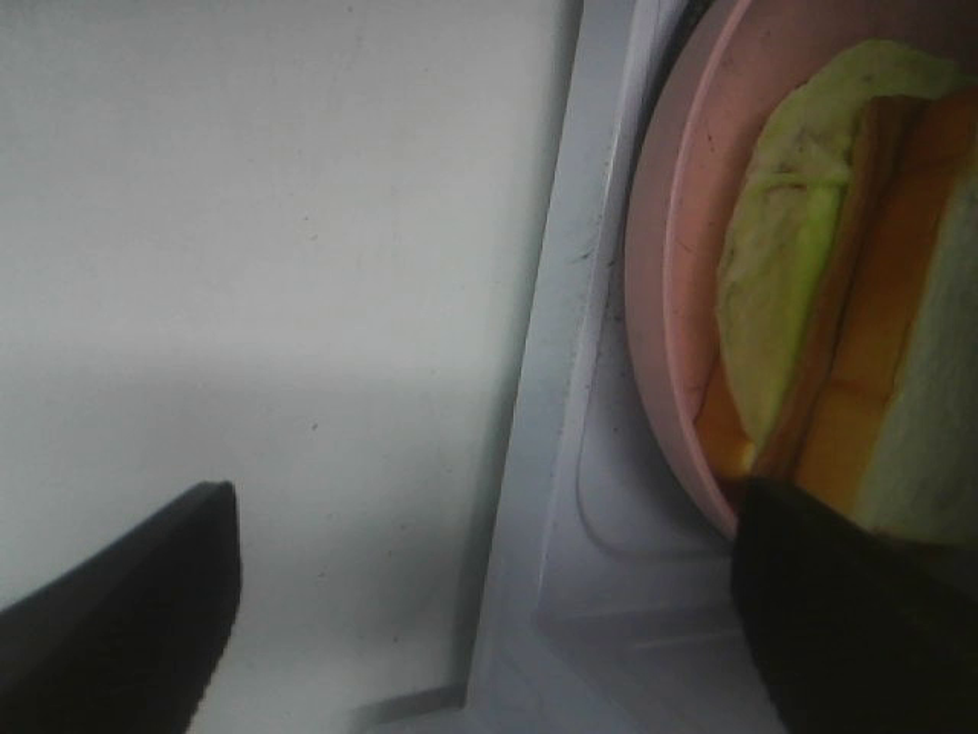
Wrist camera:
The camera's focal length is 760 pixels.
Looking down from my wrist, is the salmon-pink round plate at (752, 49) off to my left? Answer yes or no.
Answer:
No
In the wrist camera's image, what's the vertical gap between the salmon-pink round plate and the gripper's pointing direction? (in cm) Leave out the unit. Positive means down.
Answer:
-7.0
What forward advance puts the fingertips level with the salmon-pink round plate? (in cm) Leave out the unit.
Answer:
14.5
